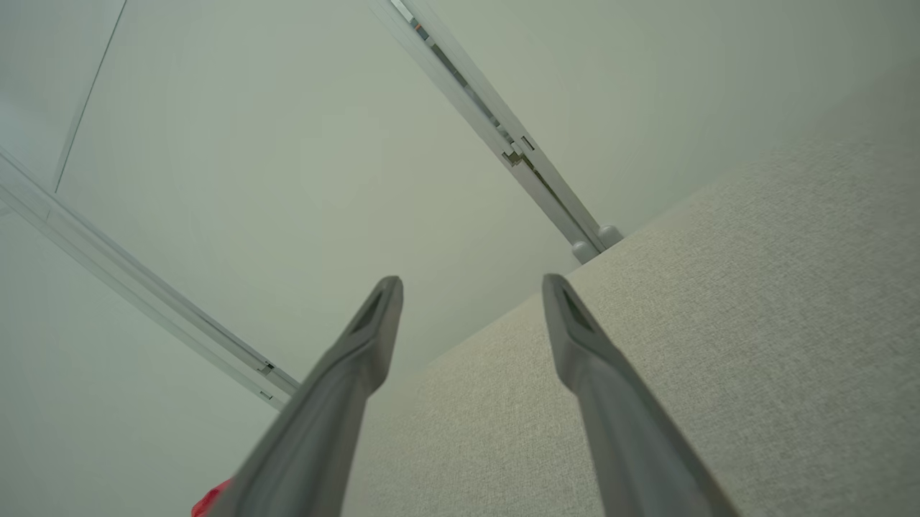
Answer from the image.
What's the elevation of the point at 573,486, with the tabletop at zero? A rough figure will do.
0 mm

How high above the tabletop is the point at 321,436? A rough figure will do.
203 mm

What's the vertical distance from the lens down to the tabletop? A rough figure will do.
225 mm

